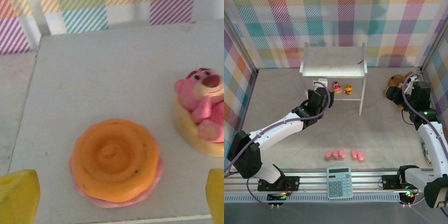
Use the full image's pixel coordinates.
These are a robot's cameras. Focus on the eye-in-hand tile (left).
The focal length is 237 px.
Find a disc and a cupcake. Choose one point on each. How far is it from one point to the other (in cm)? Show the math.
Disc: at (115, 162), depth ≈ 15.0 cm
Cupcake: at (214, 114), depth ≈ 15.0 cm
Difference across the image ≈ 7.0 cm
Depth difference = 15.0 - 15.0 = 0.0 cm
Straight-line distance = √(difference across the image² + depth difference²) = √(7.0² + 0.0²) = 7.0 cm
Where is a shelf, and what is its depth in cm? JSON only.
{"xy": [112, 62], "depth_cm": 23.1}
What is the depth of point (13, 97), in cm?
43.1
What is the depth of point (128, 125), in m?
0.17
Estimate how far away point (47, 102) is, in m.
0.21
